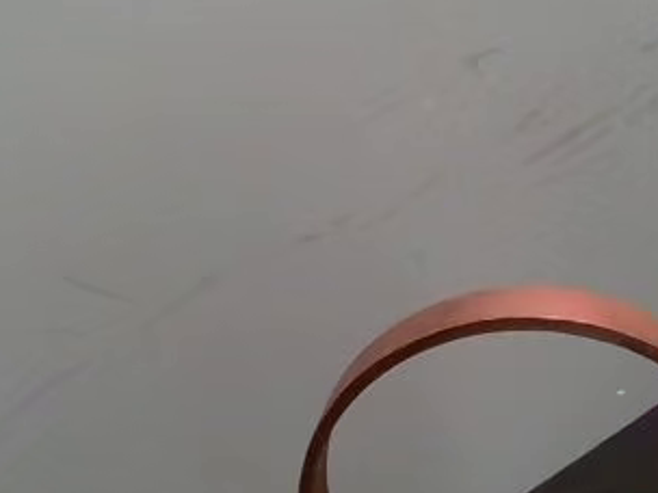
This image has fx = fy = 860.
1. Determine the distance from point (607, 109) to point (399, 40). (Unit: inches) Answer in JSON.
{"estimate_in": 5.1}
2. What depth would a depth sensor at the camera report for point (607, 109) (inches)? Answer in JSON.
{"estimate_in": 18.5}
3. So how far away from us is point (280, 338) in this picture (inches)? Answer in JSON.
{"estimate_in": 17.4}
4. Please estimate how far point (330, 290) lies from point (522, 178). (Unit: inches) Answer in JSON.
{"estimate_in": 4.8}
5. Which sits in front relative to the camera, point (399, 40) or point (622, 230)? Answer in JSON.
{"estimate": "point (399, 40)"}
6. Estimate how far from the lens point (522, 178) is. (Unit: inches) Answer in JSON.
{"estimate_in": 18.3}
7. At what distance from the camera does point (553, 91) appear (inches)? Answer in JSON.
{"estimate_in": 18.0}
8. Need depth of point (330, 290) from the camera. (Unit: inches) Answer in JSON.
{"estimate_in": 17.5}
